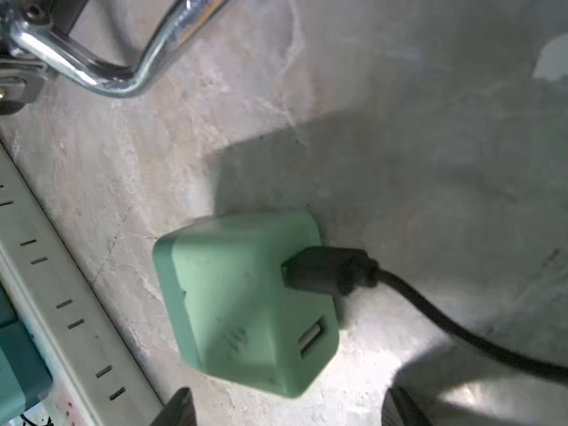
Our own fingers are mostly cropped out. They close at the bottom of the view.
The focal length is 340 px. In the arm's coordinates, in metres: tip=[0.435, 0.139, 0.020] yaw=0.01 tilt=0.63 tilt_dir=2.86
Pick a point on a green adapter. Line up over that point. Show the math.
Green adapter: at (257, 333)
Where the gripper would land: (320, 367)
Offset right in the picture ≈ -0.004 m
Offset up in the picture ≈ 0.026 m
Picture right, in the arm's axes = (cos(yaw), sin(yaw)) = (cos(0.01), sin(0.01)) = (1.000, 0.010)
Picture up, in the arm's axes = (-sin(yaw), cos(yaw)) = (-0.010, 1.000)
Move = offset right × picture right + offset up × picture up = -0.004 × (1.000, 0.010) + 0.026 × (-0.010, 1.000) = (-0.004, 0.026) m
Goal = tip + move = (0.435, 0.139) + (-0.004, 0.026) = (0.431, 0.165) m
Length of the move = √((-0.004)² + 0.026²) = 0.026 m
Lined up before moving (within 0.02 m)? 0.026 ≥ 0.02, so no
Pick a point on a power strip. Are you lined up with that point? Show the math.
Power strip: at (102, 404)
Where the gripper would land: (320, 367)
Offset right in the picture ≈ -0.109 m
Offset up in the picture ≈ -0.058 m
Picture right, in the arm's axes = (cos(yaw), sin(yaw)) = (cos(0.01), sin(0.01)) = (1.000, 0.010)
Picture up, in the arm's axes = (-sin(yaw), cos(yaw)) = (-0.010, 1.000)
Move = offset right × picture right + offset up × picture up = -0.109 × (1.000, 0.010) + (-0.058) × (-0.010, 1.000) = (-0.108, -0.059) m
Goal = tip + move = (0.435, 0.139) + (-0.108, -0.059) = (0.327, 0.080) m
Length of the move = √((-0.108)² + (-0.059)²) = 0.123 m
Lined up (within 0.02 m)? 0.123 ≥ 0.02, so no
